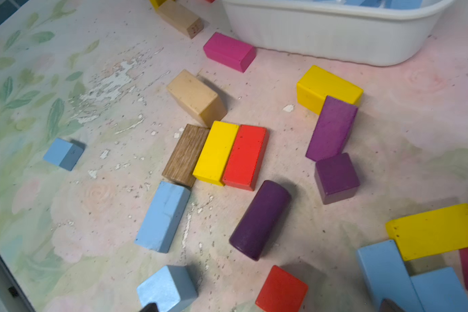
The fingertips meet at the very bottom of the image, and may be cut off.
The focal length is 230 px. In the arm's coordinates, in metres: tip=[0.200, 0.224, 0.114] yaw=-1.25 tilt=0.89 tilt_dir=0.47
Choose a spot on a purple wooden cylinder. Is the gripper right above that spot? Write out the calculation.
Purple wooden cylinder: at (250, 236)
Going straight down, the gripper lands at: (283, 301)
Gap right in the picture ≈ -0.025 m
Gap up in the picture ≈ 0.043 m
Picture right, in the arm's axes = (cos(yaw), sin(yaw)) = (cos(-1.25), sin(-1.25)) = (0.315, -0.949)
Picture up, in the arm's axes = (-sin(yaw), cos(yaw)) = (0.949, 0.315)
Move = gap right · picture right + gap up · picture up = -0.025 · (0.315, -0.949) + 0.043 · (0.949, 0.315) = (0.033, 0.037) m
New position = tip + move = (0.200, 0.224) + (0.033, 0.037) = (0.233, 0.261) m
Distance to move = √(0.033² + 0.037²) = 0.050 m
Lined up (within 0.02 m)? 0.050 ≥ 0.02, so no
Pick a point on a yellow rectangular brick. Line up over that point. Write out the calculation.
Yellow rectangular brick: at (446, 229)
Going straight down, the gripper lands at: (283, 301)
Gap right in the picture ≈ 0.123 m
Gap up in the picture ≈ 0.048 m
Picture right, in the arm's axes = (cos(yaw), sin(yaw)) = (cos(-1.25), sin(-1.25)) = (0.315, -0.949)
Picture up, in the arm's axes = (-sin(yaw), cos(yaw)) = (0.949, 0.315)
Move = gap right · picture right + gap up · picture up = 0.123 · (0.315, -0.949) + 0.048 · (0.949, 0.315) = (0.084, -0.102) m
New position = tip + move = (0.200, 0.224) + (0.084, -0.102) = (0.284, 0.122) m
Distance to move = √(0.084² + (-0.102)²) = 0.132 m
Lined up already (within 0.02 m)? 0.132 ≥ 0.02, so no
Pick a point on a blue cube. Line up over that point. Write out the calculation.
Blue cube: at (63, 153)
Going straight down, the gripper lands at: (283, 301)
Gap right in the picture ≈ -0.254 m
Gap up in the picture ≈ 0.137 m
Picture right, in the arm's axes = (cos(yaw), sin(yaw)) = (cos(-1.25), sin(-1.25)) = (0.315, -0.949)
Picture up, in the arm's axes = (-sin(yaw), cos(yaw)) = (0.949, 0.315)
Move = gap right · picture right + gap up · picture up = -0.254 · (0.315, -0.949) + 0.137 · (0.949, 0.315) = (0.050, 0.284) m
New position = tip + move = (0.200, 0.224) + (0.050, 0.284) = (0.250, 0.508) m
Distance to move = √(0.050² + 0.284²) = 0.288 m
Lined up already (within 0.02 m)? 0.288 ≥ 0.02, so no
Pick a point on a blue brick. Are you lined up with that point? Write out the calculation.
Blue brick: at (155, 235)
Going straight down, the gripper lands at: (283, 301)
Gap right in the picture ≈ -0.118 m
Gap up in the picture ≈ 0.048 m
Picture right, in the arm's axes = (cos(yaw), sin(yaw)) = (cos(-1.25), sin(-1.25)) = (0.315, -0.949)
Picture up, in the arm's axes = (-sin(yaw), cos(yaw)) = (0.949, 0.315)
Move = gap right · picture right + gap up · picture up = -0.118 · (0.315, -0.949) + 0.048 · (0.949, 0.315) = (0.008, 0.127) m
New position = tip + move = (0.200, 0.224) + (0.008, 0.127) = (0.208, 0.351) m
Distance to move = √(0.008² + 0.127²) = 0.127 m
Lined up (within 0.02 m)? 0.127 ≥ 0.02, so no
